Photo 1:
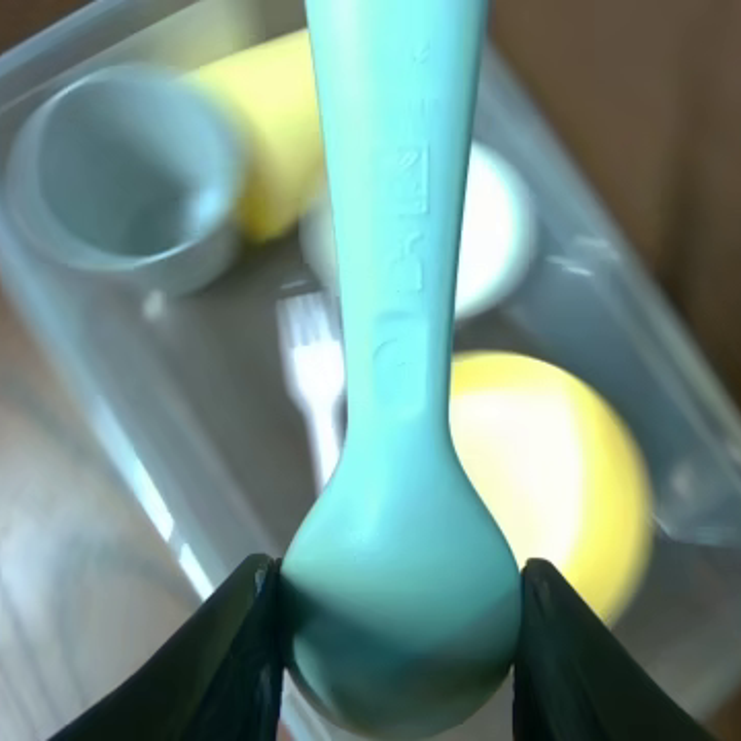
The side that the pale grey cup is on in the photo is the left.
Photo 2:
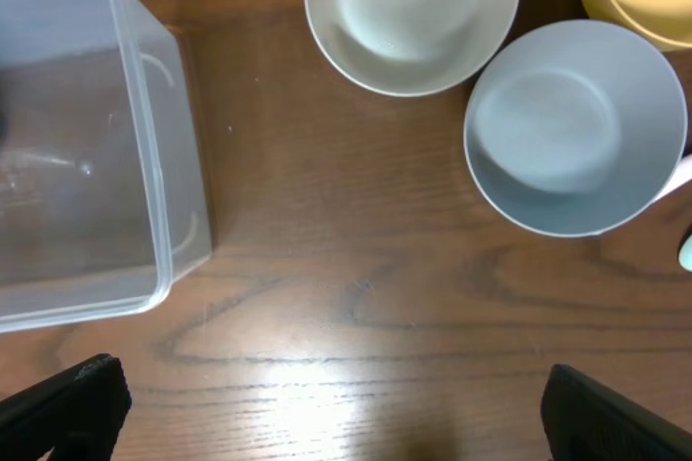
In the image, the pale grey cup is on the right.
